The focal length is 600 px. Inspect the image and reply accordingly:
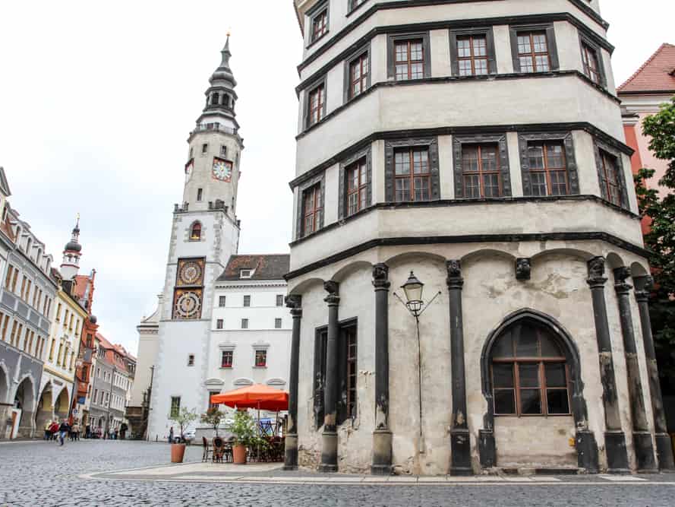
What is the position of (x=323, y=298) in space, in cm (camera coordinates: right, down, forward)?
(-38, 126, 1695)

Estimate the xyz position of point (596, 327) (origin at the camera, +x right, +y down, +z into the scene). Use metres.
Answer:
(6.04, 1.72, 13.90)

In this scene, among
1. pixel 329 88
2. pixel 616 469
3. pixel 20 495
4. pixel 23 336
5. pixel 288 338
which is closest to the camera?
pixel 20 495

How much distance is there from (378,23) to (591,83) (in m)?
6.29

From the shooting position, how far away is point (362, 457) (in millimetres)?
14022

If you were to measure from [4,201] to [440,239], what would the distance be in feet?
106

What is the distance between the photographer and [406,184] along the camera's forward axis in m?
15.9

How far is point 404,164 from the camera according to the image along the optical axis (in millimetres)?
16107

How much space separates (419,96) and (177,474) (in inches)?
448

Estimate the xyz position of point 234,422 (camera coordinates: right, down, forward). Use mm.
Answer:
(-3133, 5160, 18476)

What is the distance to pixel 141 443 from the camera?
156 ft

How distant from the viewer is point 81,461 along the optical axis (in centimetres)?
1954

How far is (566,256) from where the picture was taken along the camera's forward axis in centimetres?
1460

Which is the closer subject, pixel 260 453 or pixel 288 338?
pixel 260 453

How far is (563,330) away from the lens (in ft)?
45.9

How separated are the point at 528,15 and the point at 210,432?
152ft

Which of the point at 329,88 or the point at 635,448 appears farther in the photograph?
the point at 329,88

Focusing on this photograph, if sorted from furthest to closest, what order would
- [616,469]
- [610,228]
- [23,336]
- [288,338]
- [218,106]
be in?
1. [218,106]
2. [288,338]
3. [23,336]
4. [610,228]
5. [616,469]

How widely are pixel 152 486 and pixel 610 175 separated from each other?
13.7 m

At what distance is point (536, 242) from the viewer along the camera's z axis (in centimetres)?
1455

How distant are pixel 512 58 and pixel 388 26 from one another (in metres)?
3.68

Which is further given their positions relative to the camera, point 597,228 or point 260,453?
point 260,453

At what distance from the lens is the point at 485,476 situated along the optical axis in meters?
12.6
